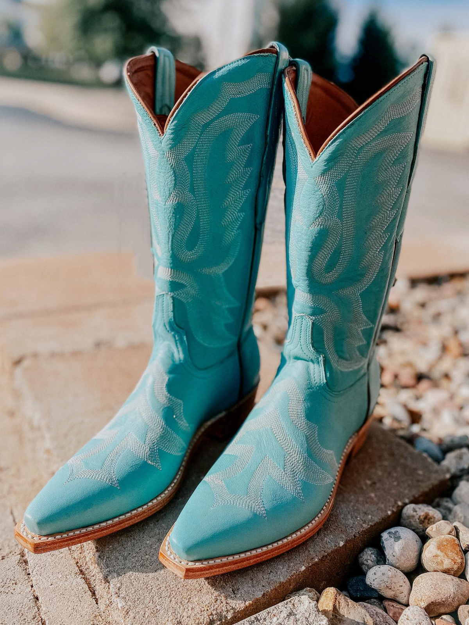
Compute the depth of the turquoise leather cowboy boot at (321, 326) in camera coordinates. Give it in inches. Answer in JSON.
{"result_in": 24.5}

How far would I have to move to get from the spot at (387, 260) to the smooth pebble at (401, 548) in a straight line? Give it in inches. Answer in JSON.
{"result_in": 8.4}

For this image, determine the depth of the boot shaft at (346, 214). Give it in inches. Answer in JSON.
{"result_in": 22.8}

